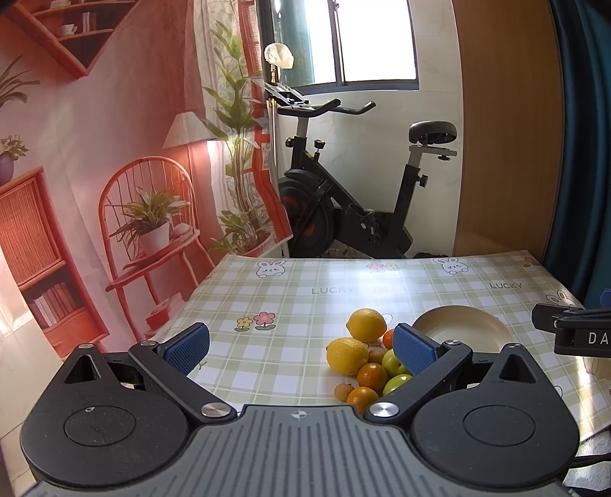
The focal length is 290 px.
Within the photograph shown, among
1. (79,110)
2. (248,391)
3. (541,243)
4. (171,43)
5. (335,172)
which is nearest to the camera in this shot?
(248,391)

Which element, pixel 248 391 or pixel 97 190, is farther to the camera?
pixel 97 190

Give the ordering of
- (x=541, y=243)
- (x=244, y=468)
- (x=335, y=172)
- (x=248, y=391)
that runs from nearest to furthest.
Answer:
(x=244, y=468), (x=248, y=391), (x=541, y=243), (x=335, y=172)

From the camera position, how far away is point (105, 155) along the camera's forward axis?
68.6 centimetres

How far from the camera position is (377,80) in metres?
1.361

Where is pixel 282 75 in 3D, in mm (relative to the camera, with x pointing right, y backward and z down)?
(-113, -1631, -1221)

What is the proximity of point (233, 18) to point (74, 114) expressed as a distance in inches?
33.12

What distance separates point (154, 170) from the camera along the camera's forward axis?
854 mm

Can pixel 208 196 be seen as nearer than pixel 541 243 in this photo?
No

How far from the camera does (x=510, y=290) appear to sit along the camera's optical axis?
518 mm

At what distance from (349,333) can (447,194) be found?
122.7cm

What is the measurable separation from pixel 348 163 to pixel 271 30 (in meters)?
1.118

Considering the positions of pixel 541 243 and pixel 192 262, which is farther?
pixel 192 262

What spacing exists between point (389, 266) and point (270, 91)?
1033 mm

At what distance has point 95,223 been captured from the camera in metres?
0.707

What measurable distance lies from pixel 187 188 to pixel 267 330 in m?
0.730

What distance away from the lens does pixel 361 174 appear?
1.560m

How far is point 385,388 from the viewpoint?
0.344 m

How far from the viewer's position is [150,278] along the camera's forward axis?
3.045 ft

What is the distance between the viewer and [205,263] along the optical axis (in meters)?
1.160

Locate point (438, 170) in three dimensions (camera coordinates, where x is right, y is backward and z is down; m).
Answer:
(0.736, -1.327, -0.461)

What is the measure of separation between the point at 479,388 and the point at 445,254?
1.637 meters

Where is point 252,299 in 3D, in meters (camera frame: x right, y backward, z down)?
(-0.099, -0.607, 0.088)
